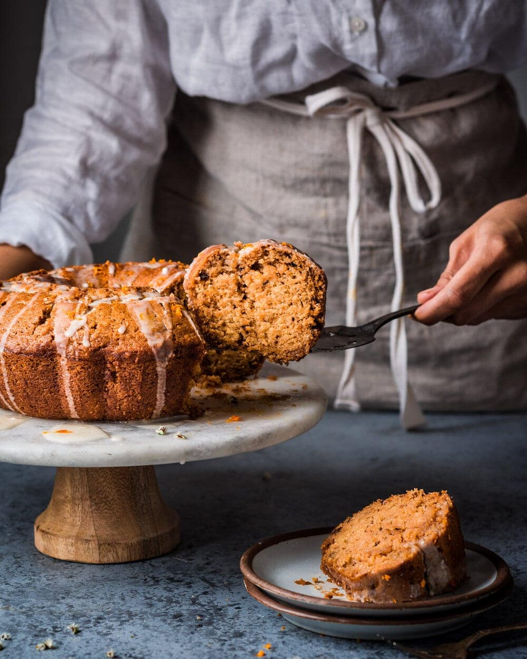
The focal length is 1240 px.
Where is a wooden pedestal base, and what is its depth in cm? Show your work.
Location: (106, 516)
Endpoints: (35, 521), (177, 515)
Span in pixels = sqrt((177 - 35)**2 + (521 - 515)**2) = 142 px
Actual span ~ 10.9 cm
Depth = focal length * actual span / span in pixels = 1240 * 10.9 / 142 = 95.2 cm
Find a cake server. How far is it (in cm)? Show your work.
Location: (355, 333)
Endpoints: (310, 350), (419, 306)
Span in pixels = sqrt((419 - 310)**2 + (350 - 306)**2) = 118 px
Actual span ~ 9.6 cm
Depth = focal length * actual span / span in pixels = 1240 * 9.6 / 118 = 100.9 cm
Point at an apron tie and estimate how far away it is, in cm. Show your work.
Location: (397, 165)
Endpoints: (368, 97), (404, 426)
Span in pixels = sqrt((404 - 368)**2 + (426 - 97)**2) = 331 px
Actual span ~ 34.0 cm
Depth = focal length * actual span / span in pixels = 1240 * 34.0 / 331 = 127.4 cm
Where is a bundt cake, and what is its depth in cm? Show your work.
Location: (165, 287)
Endpoints: (37, 271), (258, 369)
Span in pixels = sqrt((258 - 37)**2 + (369 - 271)**2) = 242 px
Actual span ~ 20.1 cm
Depth = focal length * actual span / span in pixels = 1240 * 20.1 / 242 = 103.0 cm
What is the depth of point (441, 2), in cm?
116.8
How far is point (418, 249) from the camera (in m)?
1.330
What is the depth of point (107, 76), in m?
1.284
